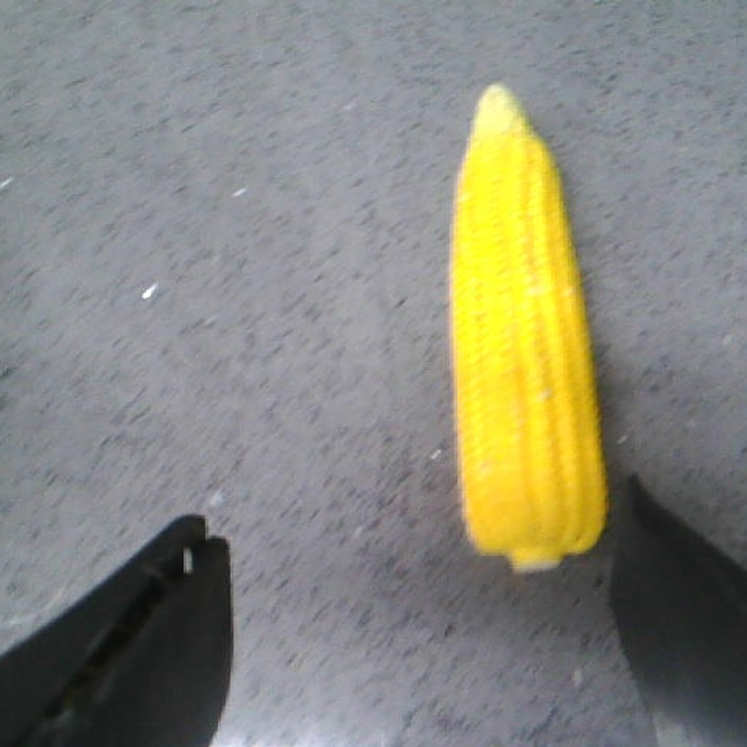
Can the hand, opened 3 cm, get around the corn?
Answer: No
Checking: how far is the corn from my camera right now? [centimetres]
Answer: 25
